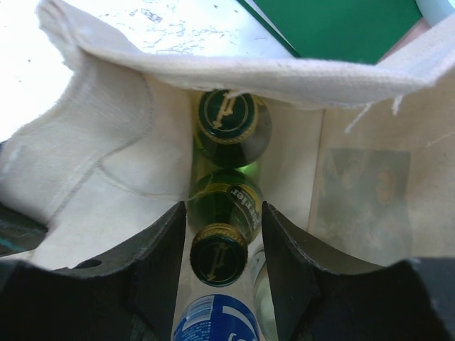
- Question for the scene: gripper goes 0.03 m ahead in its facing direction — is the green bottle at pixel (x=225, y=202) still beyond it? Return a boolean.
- false
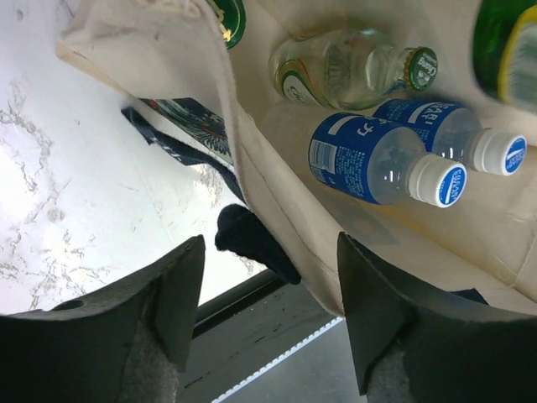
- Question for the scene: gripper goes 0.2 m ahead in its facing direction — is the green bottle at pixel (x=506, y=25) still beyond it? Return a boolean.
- false
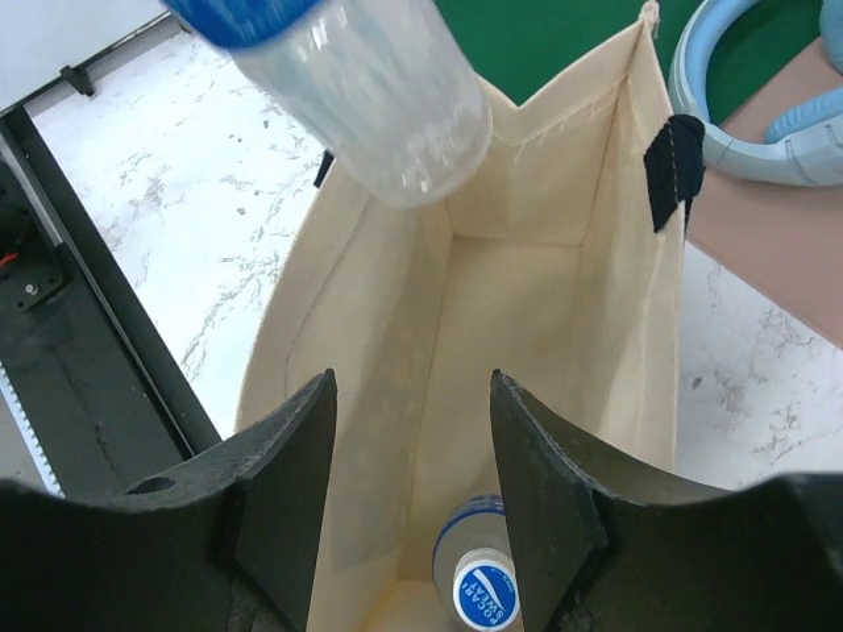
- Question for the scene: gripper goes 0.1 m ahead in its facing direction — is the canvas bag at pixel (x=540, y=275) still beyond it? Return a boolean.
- true
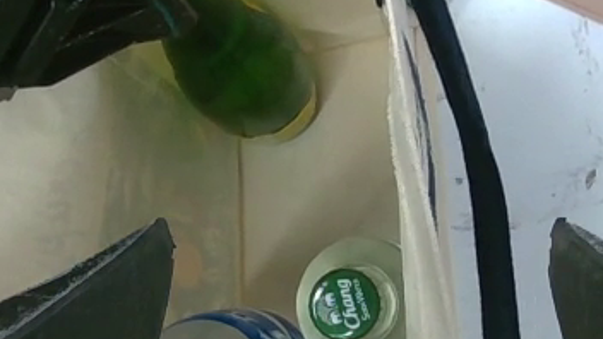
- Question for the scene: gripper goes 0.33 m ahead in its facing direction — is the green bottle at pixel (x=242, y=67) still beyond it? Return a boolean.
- false
